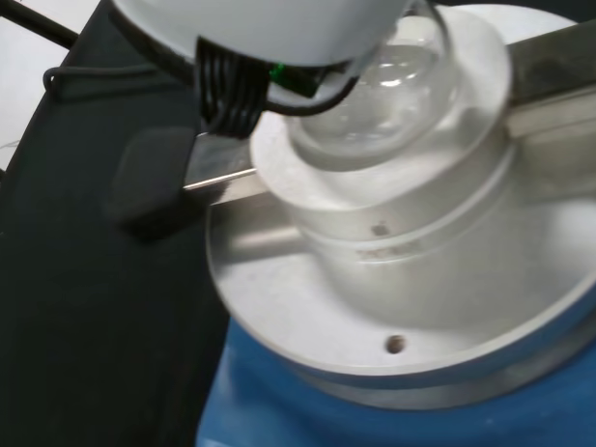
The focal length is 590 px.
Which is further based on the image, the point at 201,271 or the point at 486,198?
the point at 201,271

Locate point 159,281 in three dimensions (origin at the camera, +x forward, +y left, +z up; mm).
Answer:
(340, 79, -33)

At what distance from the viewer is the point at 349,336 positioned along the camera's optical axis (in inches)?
6.40

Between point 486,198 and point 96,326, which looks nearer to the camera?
point 486,198

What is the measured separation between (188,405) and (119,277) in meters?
0.11

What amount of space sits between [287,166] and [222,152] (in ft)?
0.11

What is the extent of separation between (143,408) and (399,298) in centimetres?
18.4

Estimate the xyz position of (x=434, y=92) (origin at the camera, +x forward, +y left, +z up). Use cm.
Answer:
(15.9, -3.6, 3.5)

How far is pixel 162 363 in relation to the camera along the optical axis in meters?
0.31

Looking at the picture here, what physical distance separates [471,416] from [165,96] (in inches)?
13.67

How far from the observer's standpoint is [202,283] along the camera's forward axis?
0.33 m

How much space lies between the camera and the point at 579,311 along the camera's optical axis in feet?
0.49

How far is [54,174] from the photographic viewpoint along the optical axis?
1.472 feet

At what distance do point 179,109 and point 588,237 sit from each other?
0.33m

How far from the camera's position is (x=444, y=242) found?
16.4 centimetres

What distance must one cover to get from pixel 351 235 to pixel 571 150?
2.57 inches

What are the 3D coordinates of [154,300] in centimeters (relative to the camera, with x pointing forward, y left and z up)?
(33.4, 8.1, -4.4)

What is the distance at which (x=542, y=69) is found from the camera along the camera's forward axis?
0.528 ft

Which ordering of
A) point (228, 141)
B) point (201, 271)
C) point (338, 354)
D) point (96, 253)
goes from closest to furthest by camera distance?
point (338, 354)
point (228, 141)
point (201, 271)
point (96, 253)

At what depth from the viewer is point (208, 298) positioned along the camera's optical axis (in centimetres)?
31.8

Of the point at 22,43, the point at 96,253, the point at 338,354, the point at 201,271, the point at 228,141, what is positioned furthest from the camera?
the point at 22,43

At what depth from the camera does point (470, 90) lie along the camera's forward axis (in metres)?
0.16

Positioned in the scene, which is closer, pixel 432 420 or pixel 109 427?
pixel 432 420
